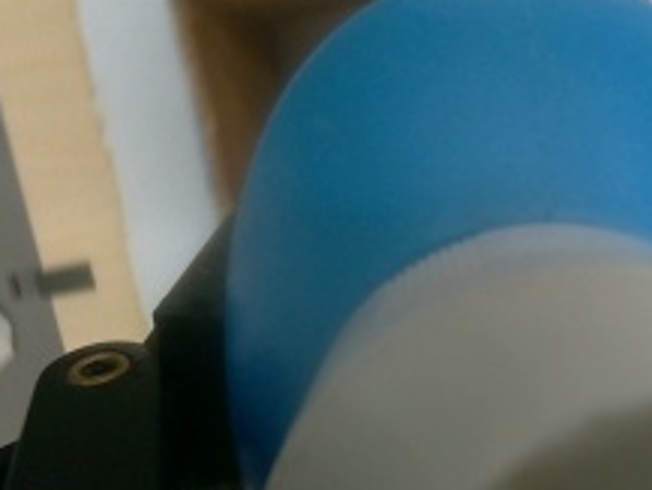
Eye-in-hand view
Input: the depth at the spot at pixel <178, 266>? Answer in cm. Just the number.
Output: 48.6
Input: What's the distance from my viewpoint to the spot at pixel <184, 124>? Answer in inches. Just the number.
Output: 18.3
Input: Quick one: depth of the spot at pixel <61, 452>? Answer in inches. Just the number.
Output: 3.0
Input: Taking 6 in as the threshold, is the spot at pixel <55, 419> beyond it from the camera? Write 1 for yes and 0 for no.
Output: 0
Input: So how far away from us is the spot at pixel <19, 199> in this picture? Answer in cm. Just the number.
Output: 124.2
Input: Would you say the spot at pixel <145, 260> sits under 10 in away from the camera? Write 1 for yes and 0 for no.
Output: 0
